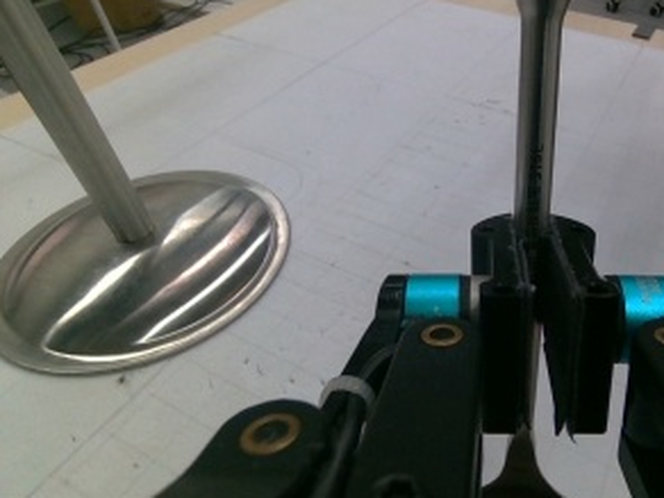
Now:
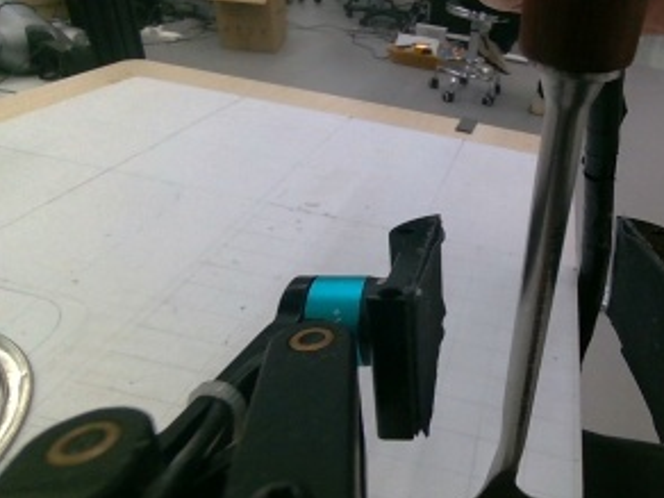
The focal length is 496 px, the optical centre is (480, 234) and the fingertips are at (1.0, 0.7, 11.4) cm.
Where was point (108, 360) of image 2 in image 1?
[338, 216]
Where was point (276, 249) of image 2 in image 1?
[462, 139]
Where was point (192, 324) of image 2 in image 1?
[397, 195]
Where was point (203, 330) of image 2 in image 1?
[406, 202]
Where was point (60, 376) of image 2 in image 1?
[307, 223]
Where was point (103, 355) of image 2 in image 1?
[334, 212]
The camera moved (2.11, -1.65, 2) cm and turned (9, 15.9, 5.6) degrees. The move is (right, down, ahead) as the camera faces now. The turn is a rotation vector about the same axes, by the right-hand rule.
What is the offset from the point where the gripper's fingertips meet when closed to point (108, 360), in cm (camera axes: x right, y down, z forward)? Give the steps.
Same point in image 1: (338, 216)
Lens distortion: too large to triangulate
Estimated depth ≈ 24.5 cm
Right of the camera ≈ -18.6 cm
Down from the camera ≈ 6.3 cm
From the fingertips = (right, down, depth) - fingertips = (-18.6, 6.3, 24.5) - (1.0, 0.7, 11.4) = (-19.6, 5.6, 13.1) cm
If I closed now, would that point be between the fingertips? no
